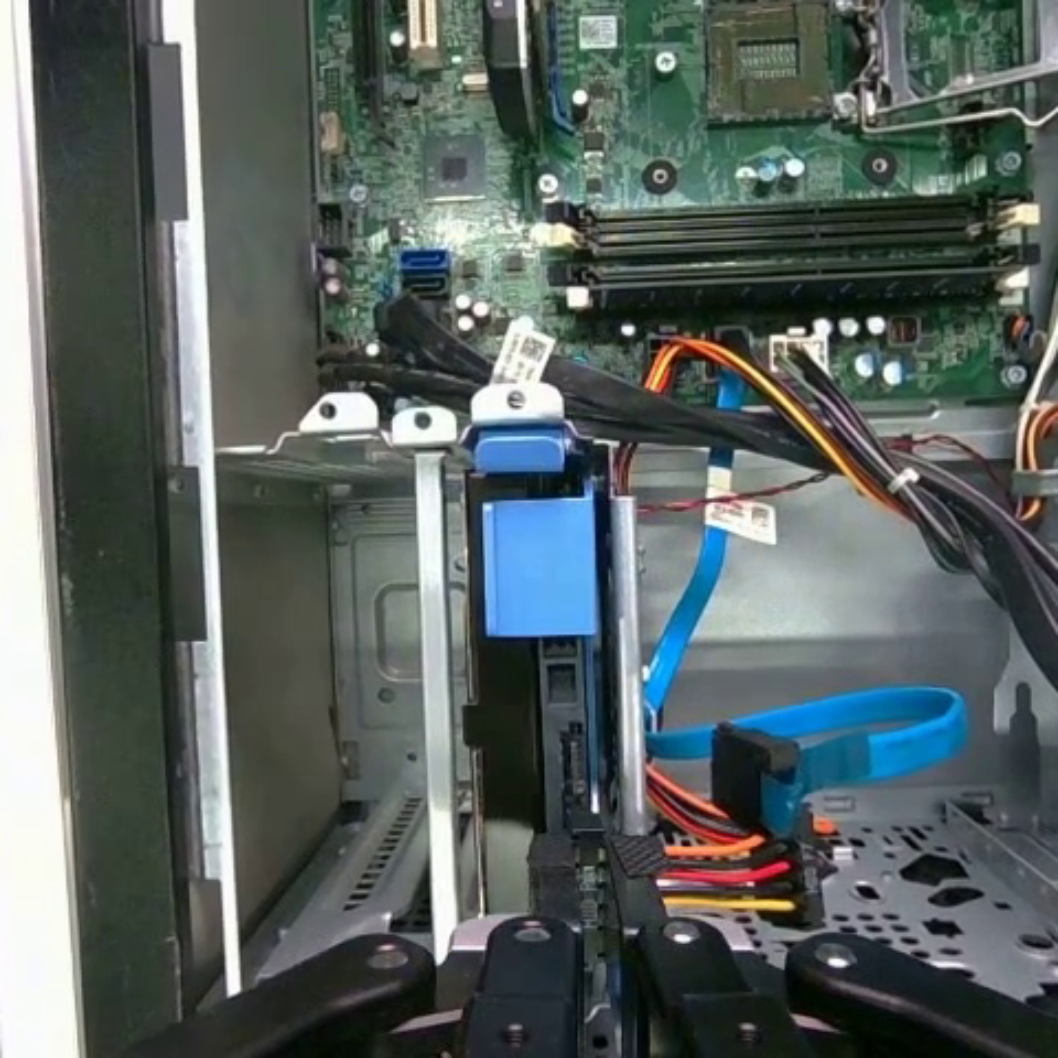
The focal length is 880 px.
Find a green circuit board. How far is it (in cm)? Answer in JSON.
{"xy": [675, 111], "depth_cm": 30.2}
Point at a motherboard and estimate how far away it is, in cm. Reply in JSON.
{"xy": [611, 175], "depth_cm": 30.4}
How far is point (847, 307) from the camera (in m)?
0.30
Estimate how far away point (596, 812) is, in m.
0.17
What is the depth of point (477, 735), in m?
0.17
